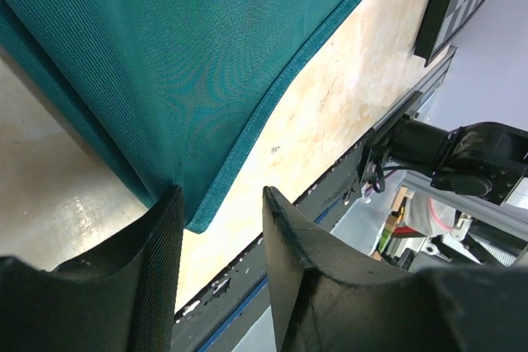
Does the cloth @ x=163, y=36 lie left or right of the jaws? Left.
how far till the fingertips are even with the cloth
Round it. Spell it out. Three centimetres.
